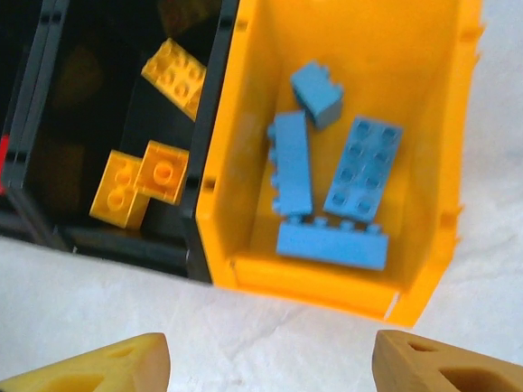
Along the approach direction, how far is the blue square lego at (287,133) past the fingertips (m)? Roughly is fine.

Approx. 0.15 m.

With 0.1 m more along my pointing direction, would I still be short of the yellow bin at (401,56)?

yes

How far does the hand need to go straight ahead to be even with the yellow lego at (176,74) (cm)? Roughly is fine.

21 cm.

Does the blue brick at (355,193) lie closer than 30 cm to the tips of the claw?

yes

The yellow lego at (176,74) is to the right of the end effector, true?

no

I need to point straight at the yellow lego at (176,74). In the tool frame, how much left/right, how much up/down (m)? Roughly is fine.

Go 0.07 m left and 0.05 m up.

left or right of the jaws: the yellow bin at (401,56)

Right, no doubt.

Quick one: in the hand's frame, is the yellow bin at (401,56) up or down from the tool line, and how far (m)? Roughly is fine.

Go 0.07 m up.

